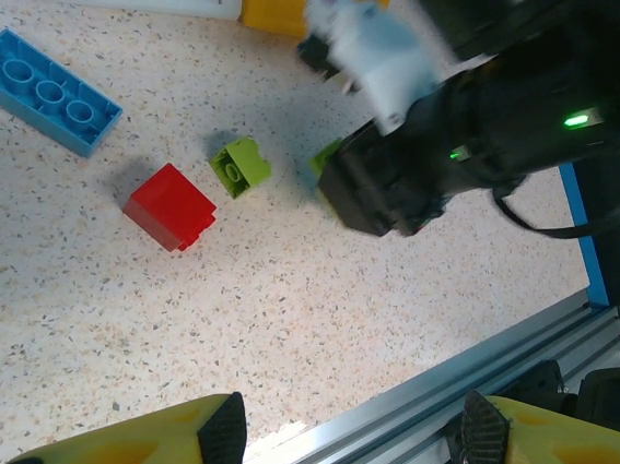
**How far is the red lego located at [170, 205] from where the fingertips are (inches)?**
around 7.8 inches

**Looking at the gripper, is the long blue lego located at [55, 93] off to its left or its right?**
left

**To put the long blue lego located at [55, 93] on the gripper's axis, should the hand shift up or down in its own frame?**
up

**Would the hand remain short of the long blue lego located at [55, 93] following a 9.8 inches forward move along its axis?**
no

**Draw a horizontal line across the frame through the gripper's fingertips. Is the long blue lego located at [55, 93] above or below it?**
above

